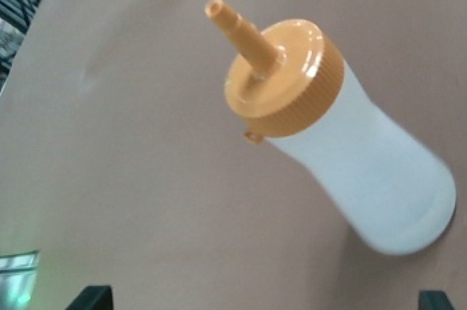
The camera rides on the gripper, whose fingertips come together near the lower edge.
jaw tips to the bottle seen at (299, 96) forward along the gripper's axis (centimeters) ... 5.2
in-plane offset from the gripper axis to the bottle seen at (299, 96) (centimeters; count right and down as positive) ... [0.9, -6.0]
